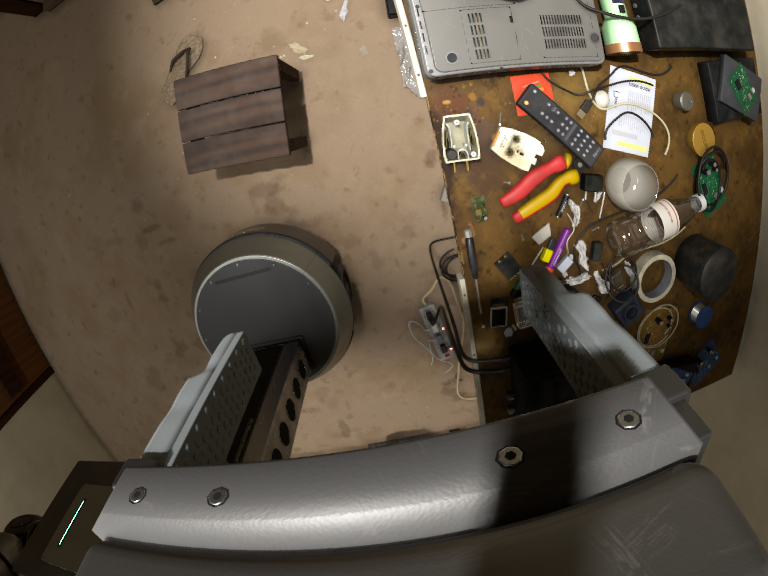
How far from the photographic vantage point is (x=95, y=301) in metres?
1.416

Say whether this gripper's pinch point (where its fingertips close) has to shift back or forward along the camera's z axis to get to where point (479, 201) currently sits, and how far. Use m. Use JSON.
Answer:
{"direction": "forward", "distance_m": 0.407}

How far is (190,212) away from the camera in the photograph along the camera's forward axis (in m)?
1.276

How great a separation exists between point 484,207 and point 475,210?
1.7 cm

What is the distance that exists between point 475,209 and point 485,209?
17 mm

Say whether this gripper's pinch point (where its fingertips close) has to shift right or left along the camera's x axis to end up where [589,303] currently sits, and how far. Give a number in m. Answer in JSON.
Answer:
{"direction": "right", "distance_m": 0.063}

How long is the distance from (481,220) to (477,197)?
3.6cm

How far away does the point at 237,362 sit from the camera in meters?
0.139

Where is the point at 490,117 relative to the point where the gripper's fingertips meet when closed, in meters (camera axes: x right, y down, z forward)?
(0.152, -0.256, 0.357)

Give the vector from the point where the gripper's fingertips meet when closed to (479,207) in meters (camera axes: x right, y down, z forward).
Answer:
(0.142, -0.133, 0.411)

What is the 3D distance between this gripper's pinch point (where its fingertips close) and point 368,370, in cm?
143.6

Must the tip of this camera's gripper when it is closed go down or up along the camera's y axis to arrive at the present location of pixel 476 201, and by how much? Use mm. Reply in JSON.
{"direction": "up", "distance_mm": 141}

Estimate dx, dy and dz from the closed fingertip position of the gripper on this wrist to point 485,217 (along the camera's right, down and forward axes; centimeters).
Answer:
(15.1, -11.8, 40.9)

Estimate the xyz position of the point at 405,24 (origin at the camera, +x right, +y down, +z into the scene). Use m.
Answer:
(0.030, -0.362, 0.455)

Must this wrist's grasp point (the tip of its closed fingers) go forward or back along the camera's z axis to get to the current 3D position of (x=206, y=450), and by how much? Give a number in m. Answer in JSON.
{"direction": "back", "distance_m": 0.049}

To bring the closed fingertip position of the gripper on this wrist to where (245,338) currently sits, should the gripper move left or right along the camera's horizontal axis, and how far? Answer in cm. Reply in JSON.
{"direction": "left", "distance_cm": 5.6}

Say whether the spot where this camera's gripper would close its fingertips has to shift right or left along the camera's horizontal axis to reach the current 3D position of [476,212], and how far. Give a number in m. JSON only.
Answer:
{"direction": "right", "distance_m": 0.136}

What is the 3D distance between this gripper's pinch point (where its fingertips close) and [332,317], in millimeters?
1025

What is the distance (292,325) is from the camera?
1.173m

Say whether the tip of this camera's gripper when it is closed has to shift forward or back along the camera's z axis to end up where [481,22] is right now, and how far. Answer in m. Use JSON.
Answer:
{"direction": "forward", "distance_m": 0.265}
